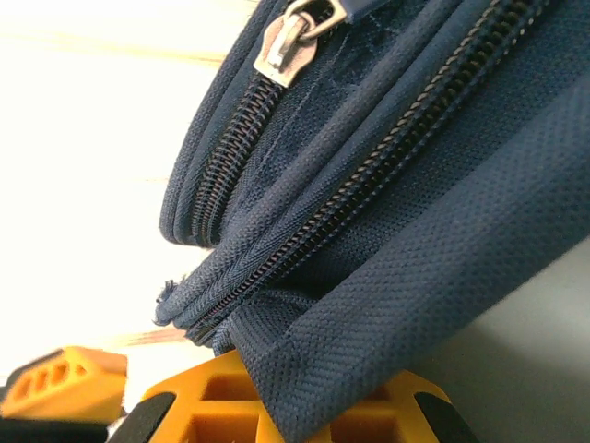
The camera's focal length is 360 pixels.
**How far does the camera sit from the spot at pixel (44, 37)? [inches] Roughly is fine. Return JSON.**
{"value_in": 23}

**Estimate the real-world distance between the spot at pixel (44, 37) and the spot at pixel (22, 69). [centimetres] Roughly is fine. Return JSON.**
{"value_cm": 6}

